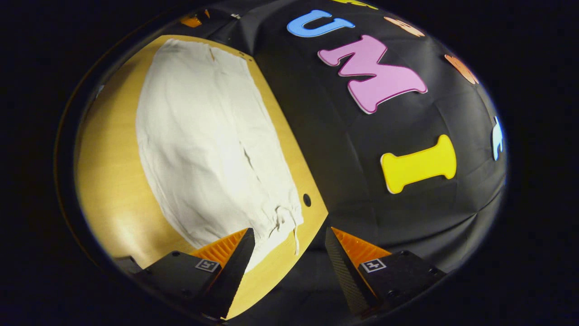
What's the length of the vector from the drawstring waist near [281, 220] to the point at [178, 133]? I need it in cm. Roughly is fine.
33cm
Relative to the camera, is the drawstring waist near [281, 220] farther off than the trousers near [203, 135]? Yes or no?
yes
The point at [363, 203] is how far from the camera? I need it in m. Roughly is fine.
0.49m
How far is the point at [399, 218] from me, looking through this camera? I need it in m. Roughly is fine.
0.41m
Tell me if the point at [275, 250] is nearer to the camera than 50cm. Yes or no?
yes
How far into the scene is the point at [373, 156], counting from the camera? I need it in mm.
424mm
